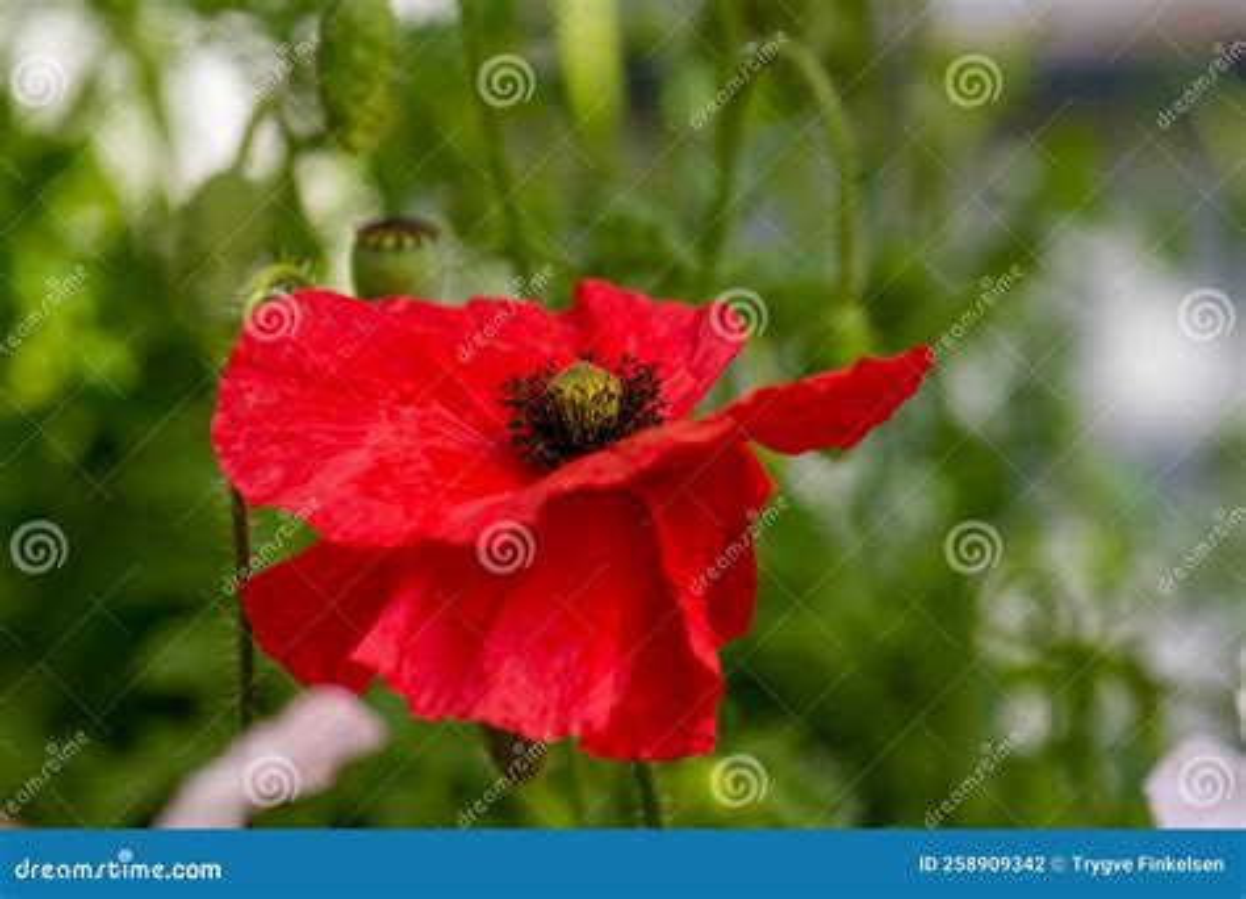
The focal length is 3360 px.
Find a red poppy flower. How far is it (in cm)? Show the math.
Pixel: (519, 503)
Edge pixels: (230, 477), (876, 424)
Apparent size = √((876 - 230)² + (477 - 424)²) = 648 px
Real size ≈ 6.6 cm
Distance = focal length · real size / apparent size = 3360 · 6.6 / 648 = 34.2 cm
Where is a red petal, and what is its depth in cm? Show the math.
Pixel: (726, 427)
Edge pixels: (437, 532), (926, 369)
Apparent size = √((926 - 437)² + (532 - 369)²) = 515 px
Real size ≈ 5.1 cm
Distance = focal length · real size / apparent size = 3360 · 5.1 / 515 = 33.3 cm
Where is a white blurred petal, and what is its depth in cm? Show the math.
Pixel: (277, 760)
Edge pixels: (159, 826), (371, 711)
Apparent size = √((371 - 159)² + (826 - 711)²) = 241 px
Real size ≈ 2.8 cm
Distance = focal length · real size / apparent size = 3360 · 2.8 / 241 = 39.0 cm
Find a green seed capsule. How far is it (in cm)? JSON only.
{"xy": [395, 258], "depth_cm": 37.5}
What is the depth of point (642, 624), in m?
0.338
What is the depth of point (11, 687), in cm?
47.2
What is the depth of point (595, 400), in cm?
35.1
